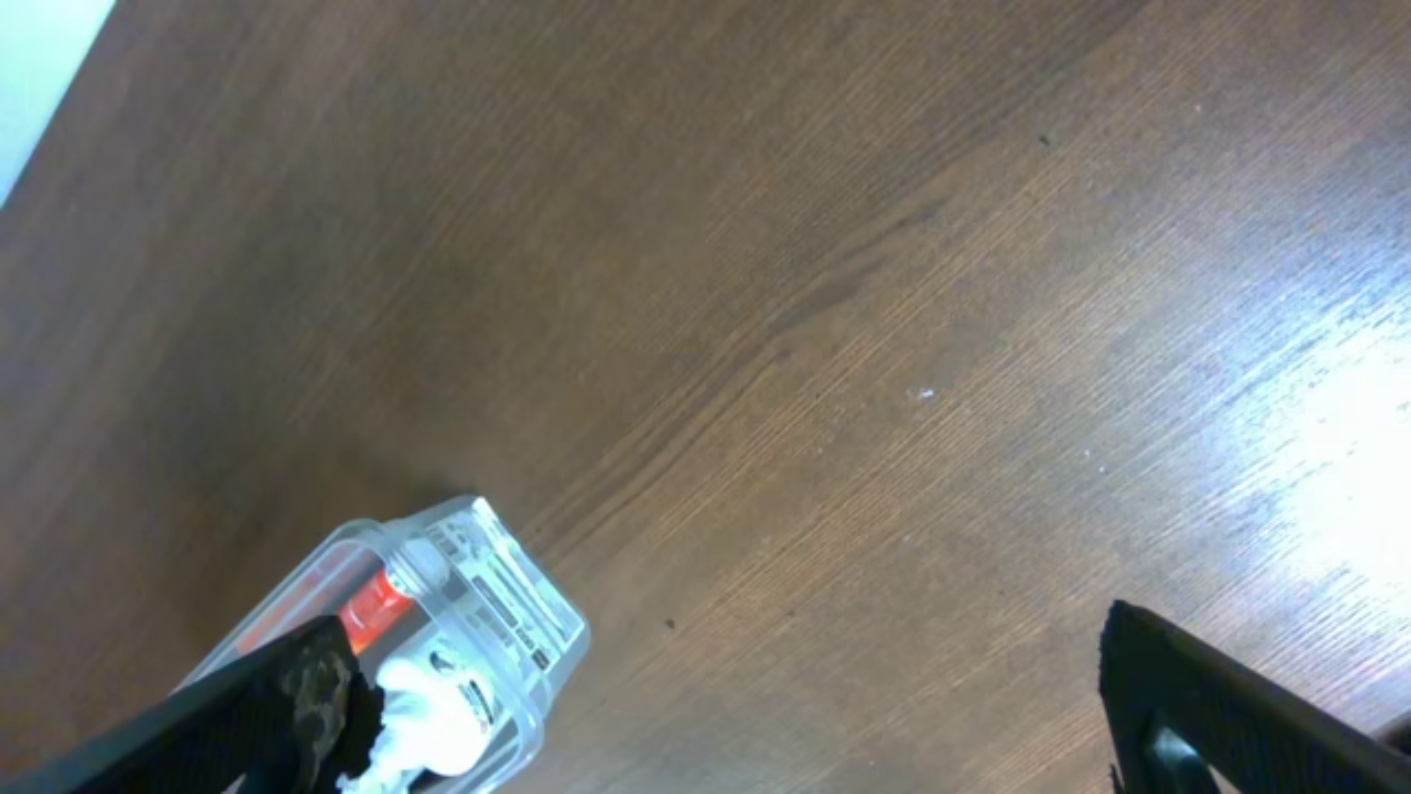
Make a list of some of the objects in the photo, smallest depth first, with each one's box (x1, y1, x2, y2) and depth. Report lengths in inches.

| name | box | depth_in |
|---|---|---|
| white plastic bottle | [340, 624, 500, 794] | 11.8 |
| clear plastic container | [183, 496, 589, 794] | 13.5 |

